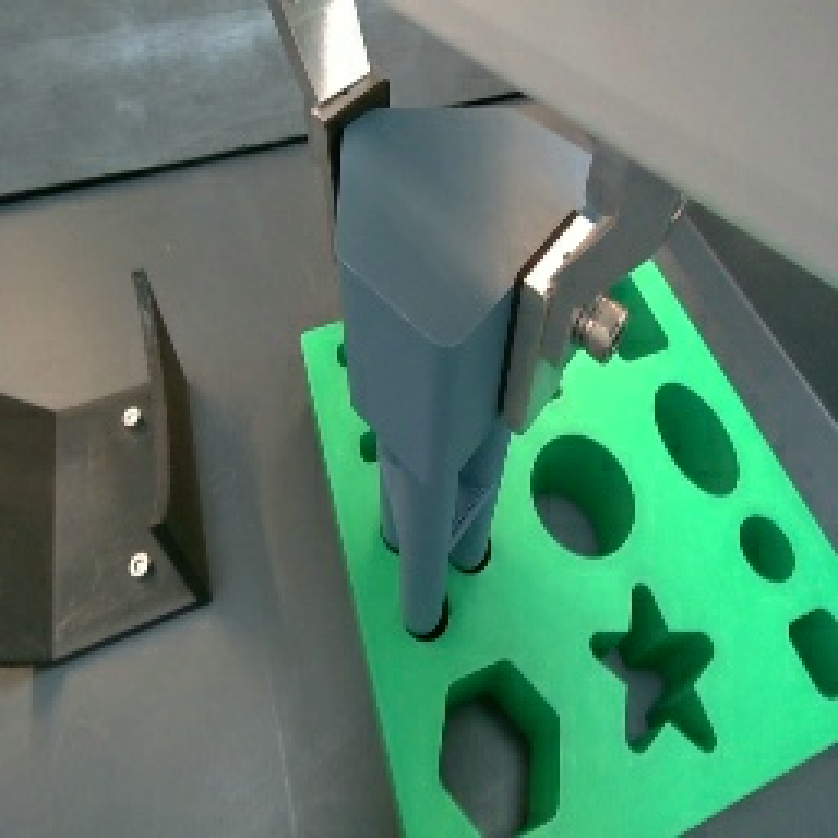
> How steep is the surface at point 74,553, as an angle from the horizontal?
1 deg
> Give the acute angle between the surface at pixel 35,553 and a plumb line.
28 deg
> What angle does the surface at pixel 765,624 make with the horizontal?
0 deg
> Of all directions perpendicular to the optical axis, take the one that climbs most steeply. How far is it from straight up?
56 deg
